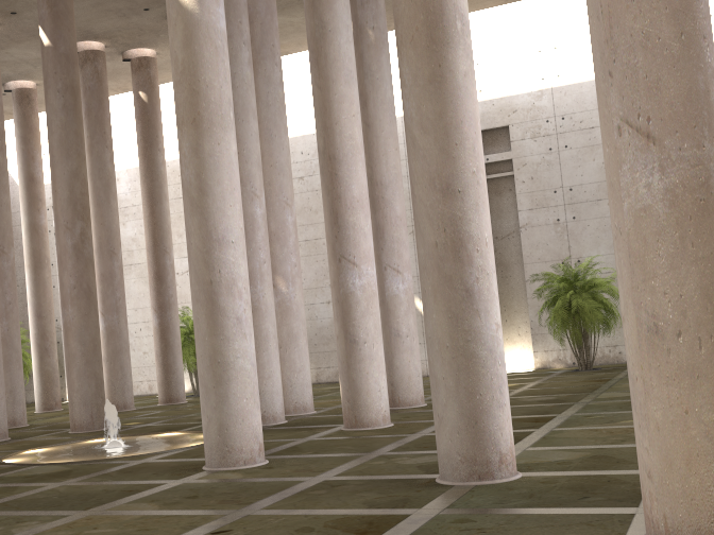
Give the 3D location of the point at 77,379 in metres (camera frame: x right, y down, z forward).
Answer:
(-6.03, 2.41, 19.91)

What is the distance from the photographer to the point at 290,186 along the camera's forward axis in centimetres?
2009

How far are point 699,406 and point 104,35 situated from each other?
23024 millimetres

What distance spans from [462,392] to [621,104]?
12.9 ft

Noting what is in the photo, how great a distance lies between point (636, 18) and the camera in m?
6.50

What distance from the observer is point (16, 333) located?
23.4m

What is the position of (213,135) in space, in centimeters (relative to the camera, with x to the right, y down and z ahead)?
(-192, -176, 1245)

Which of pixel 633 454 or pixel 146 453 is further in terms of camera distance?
pixel 146 453

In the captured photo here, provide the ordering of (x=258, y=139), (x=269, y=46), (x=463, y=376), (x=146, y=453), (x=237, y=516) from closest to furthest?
(x=237, y=516)
(x=463, y=376)
(x=146, y=453)
(x=258, y=139)
(x=269, y=46)

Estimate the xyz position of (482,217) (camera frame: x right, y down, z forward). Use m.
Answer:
(1.29, -0.52, 9.85)

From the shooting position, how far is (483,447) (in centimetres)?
958

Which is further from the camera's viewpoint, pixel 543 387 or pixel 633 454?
pixel 543 387

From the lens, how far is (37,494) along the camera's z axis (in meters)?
11.3

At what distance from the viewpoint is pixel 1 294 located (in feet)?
76.2

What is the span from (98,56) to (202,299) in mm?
16466

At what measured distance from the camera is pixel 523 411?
53.9 feet

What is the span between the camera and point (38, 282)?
95.0 ft

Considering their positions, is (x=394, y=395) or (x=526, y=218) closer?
(x=394, y=395)

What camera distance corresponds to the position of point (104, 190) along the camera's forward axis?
26182 millimetres

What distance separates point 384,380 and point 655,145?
9.94 metres

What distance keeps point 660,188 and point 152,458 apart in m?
9.87

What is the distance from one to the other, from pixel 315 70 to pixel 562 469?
28.6 ft

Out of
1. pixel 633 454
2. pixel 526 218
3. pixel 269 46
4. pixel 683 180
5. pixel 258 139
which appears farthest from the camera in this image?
pixel 526 218
